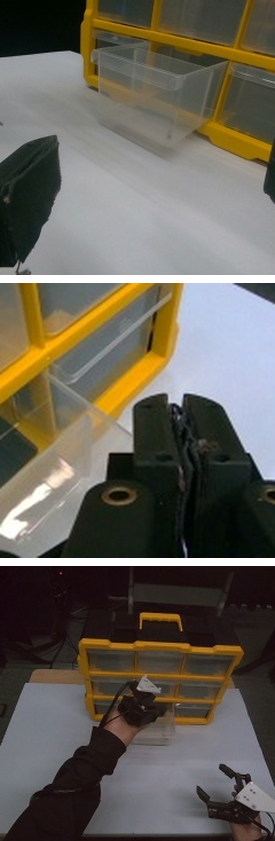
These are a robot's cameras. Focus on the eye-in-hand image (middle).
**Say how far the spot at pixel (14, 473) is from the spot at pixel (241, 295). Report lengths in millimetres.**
307 mm

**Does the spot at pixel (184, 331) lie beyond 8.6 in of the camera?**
Yes

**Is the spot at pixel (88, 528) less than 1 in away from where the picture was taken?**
No

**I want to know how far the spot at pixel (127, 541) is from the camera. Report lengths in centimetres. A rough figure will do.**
6 cm

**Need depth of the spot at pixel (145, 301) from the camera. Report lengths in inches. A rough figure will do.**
11 in

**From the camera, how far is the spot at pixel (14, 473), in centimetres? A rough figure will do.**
28 cm

